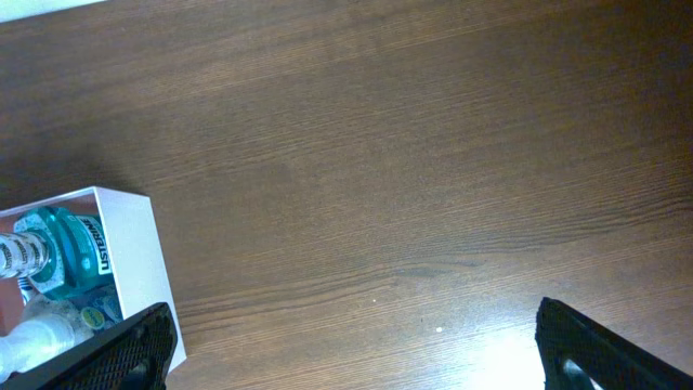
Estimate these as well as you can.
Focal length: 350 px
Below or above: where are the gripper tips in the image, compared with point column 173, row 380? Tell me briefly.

In the image, the gripper tips are above point column 173, row 380.

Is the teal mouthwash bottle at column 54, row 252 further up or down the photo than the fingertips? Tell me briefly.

In the photo, the teal mouthwash bottle at column 54, row 252 appears further up.

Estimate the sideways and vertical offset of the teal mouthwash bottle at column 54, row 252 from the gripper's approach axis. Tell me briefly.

Shift 9.1 inches to the left and 3.4 inches down.

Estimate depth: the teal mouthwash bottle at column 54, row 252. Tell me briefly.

Looks like 10.9 inches.

